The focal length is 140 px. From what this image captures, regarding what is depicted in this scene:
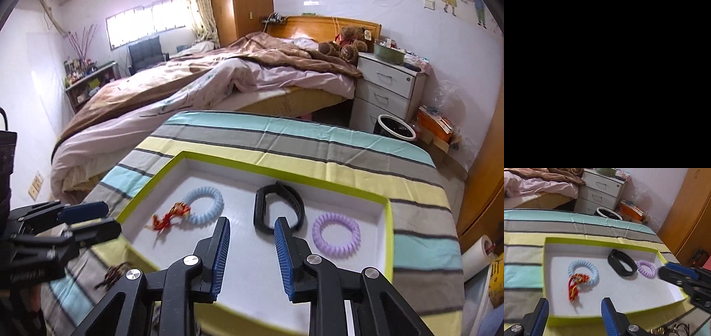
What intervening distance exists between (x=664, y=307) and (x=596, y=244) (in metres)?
0.178

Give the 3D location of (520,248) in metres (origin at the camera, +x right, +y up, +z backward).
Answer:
(-0.159, 0.008, -0.223)

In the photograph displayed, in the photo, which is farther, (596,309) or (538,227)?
(538,227)

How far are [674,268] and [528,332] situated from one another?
206 mm

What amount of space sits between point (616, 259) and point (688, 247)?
924mm

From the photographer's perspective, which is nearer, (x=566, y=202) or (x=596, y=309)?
(x=596, y=309)

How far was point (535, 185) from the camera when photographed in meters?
0.768

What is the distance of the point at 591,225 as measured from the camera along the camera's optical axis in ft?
1.275

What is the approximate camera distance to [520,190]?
0.665m

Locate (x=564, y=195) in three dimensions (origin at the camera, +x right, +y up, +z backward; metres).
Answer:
(-0.334, 0.483, -1.065)

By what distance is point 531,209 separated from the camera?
0.336 metres

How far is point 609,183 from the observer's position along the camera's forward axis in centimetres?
119.0

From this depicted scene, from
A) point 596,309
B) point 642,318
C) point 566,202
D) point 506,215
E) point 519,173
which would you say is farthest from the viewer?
point 566,202

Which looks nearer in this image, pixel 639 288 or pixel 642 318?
pixel 642 318

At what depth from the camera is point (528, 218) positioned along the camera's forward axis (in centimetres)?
30.8

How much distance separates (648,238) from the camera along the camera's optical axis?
18.80 inches

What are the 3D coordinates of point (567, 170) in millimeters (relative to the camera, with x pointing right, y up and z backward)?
(-356, 851, -1229)

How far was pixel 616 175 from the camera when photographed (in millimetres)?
1218

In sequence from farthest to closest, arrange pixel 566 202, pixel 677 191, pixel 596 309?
1. pixel 677 191
2. pixel 566 202
3. pixel 596 309

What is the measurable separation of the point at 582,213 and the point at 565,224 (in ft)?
0.284

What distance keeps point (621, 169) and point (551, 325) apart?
175.9 cm

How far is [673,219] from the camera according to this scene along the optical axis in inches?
53.07

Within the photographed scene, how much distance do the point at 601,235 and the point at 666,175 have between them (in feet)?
5.158
